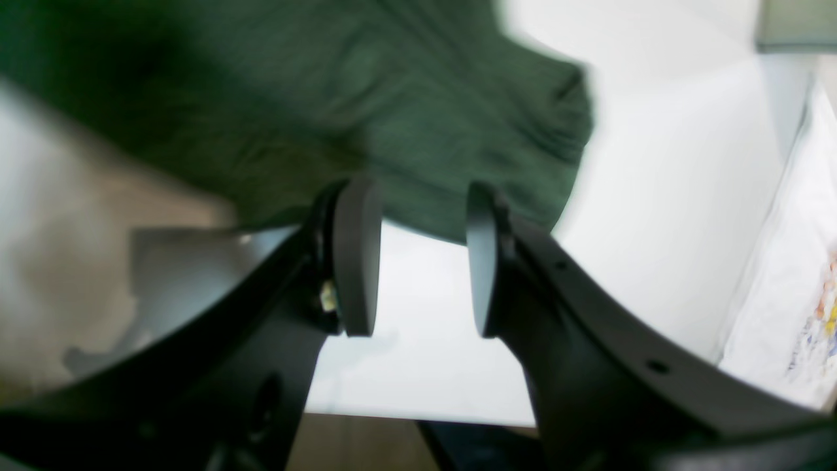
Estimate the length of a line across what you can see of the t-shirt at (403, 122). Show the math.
Physical size ≈ 29.2 cm
Edge pixels: (80, 122), (593, 122)
Apparent size = 593 - 80 = 513 px
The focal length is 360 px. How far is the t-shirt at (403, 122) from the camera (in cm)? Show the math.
Distance = focal length × physical size / apparent size = 360 × 29.2 / 513 = 20.5 cm
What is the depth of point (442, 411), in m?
0.263
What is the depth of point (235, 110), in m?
0.177
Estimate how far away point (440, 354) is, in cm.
25.6
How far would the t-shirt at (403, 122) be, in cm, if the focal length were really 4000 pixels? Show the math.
Distance = focal length × physical size / apparent size = 4000 × 29.2 / 513 = 227.7 cm
